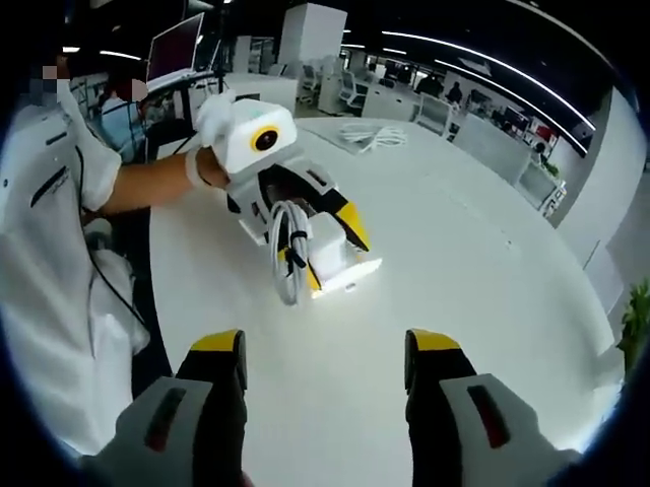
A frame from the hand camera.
**1 m: is the spot at column 439, row 80 farther than that from the camera?
a: No
b: Yes**
b

**I want to know how far the spot at column 386, row 115 is from the camera.
a: 0.86 m
b: 2.48 m
c: 1.46 m**
b

**Give me the depth of the spot at column 474, row 160.
a: 0.40 m
b: 2.54 m
c: 1.37 m
d: 0.74 m**
d

**Is it more than 0.46 m from the camera to the spot at column 303, row 160?
a: No
b: Yes**
a

